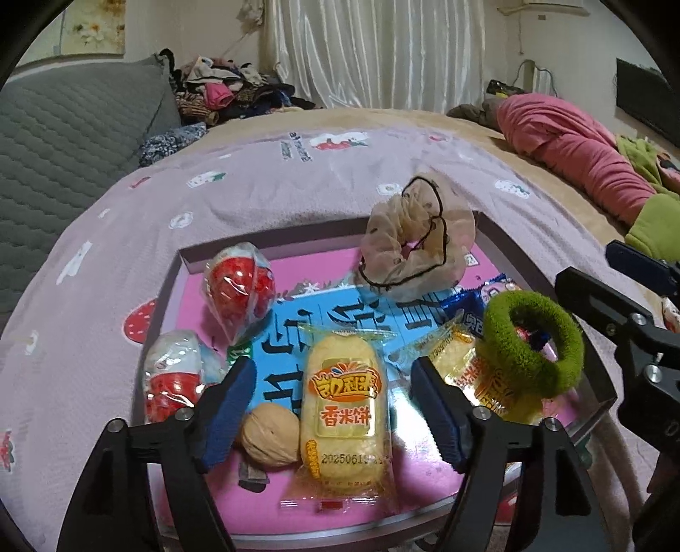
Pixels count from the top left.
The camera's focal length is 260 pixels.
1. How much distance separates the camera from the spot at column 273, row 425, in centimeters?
About 11.2 cm.
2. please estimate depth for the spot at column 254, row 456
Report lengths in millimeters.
About 106 mm.
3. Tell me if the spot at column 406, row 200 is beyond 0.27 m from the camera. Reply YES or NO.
NO.
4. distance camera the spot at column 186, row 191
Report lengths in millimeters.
About 356 mm.
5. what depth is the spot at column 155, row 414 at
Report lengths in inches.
About 3.8 in.
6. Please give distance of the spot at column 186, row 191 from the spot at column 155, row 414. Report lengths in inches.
About 14.7 in.
